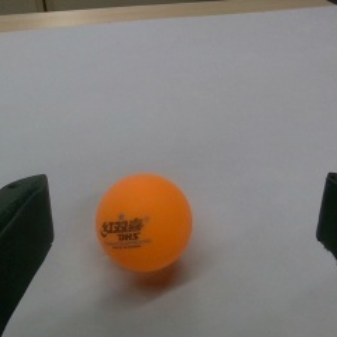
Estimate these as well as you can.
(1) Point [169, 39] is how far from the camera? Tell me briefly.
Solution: Looks like 30.1 centimetres.
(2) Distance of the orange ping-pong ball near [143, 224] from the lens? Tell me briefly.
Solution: Maybe 10.9 centimetres.
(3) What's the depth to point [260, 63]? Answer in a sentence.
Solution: It's about 28.9 centimetres away.
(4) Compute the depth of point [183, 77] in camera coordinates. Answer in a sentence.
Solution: I'd estimate 25.5 centimetres.
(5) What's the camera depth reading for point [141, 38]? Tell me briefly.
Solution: 29.7 centimetres.
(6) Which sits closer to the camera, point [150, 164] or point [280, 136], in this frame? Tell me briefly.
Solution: Should be point [150, 164].
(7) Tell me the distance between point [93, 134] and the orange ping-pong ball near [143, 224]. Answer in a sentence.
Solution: The distance is about 10.3 centimetres.
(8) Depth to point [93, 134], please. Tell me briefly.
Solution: Around 19.4 centimetres.
